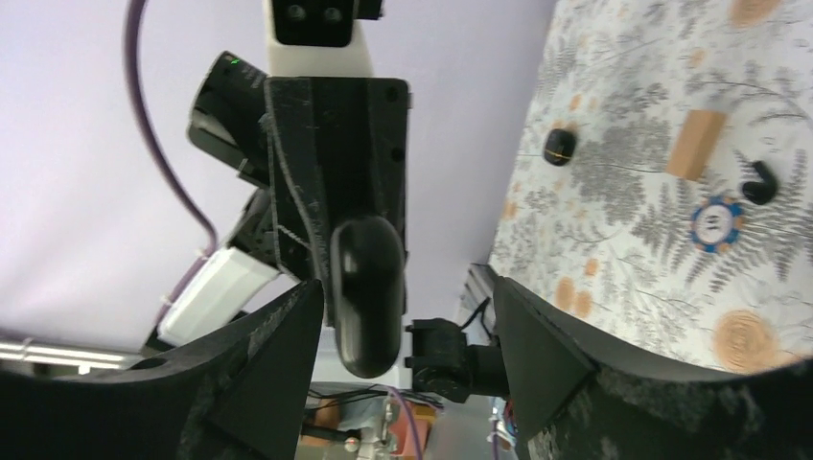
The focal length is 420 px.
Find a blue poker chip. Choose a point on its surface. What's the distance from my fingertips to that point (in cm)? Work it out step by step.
Where the fingertips would meet: at (408, 285), depth ≈ 14.9 cm
Blue poker chip: at (718, 219), depth ≈ 28.4 cm
Ahead = object depth - fingertip depth = 28.4 - 14.9 = 13.5 cm
Right of the fingertips ≈ 21.4 cm
Down from the fingertips ≈ -2.9 cm
Total distance = √(ahead² + right² + down²) = √(13.5² + 21.4² + (-2.9)²) = 25.5 cm
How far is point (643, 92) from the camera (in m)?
0.388
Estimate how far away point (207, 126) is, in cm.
28.5
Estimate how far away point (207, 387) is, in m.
0.066
